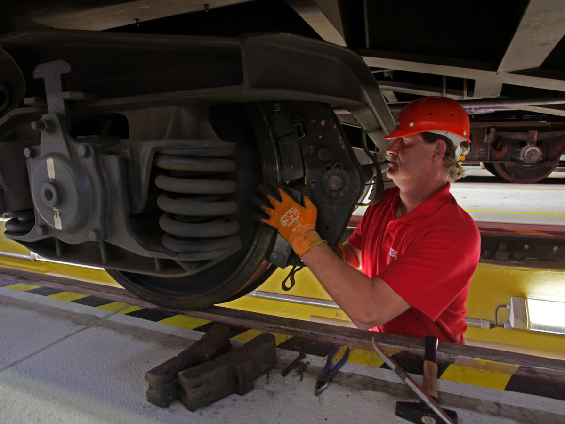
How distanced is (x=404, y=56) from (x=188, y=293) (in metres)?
1.54

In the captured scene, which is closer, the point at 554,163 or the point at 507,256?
the point at 507,256

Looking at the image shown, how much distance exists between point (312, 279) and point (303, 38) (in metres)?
2.95

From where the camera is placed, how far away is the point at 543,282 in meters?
3.39

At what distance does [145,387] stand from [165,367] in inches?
6.2

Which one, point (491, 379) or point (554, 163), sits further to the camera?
point (554, 163)

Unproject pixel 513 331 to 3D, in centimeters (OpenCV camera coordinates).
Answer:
(209, 108, 338)

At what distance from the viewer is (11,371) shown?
1542mm

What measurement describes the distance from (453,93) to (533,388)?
1918 millimetres

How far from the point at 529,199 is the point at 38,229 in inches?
303

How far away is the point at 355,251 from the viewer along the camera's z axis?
2386mm

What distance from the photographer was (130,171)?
4.79ft

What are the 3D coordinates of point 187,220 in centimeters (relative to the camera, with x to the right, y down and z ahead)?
(-36, 3, 149)

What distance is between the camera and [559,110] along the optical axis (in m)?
2.35

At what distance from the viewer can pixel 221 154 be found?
1443 millimetres

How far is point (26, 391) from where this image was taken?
1421 mm

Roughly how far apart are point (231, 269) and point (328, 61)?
3.29ft

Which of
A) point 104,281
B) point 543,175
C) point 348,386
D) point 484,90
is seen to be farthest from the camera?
point 543,175

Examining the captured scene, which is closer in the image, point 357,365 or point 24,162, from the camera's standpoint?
point 357,365

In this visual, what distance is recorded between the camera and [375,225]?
216 cm

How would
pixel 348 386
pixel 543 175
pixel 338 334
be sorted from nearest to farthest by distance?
pixel 348 386
pixel 338 334
pixel 543 175

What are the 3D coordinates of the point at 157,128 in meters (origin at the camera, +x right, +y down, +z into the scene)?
(-0.49, -0.33, 1.56)

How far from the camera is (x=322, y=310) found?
392cm
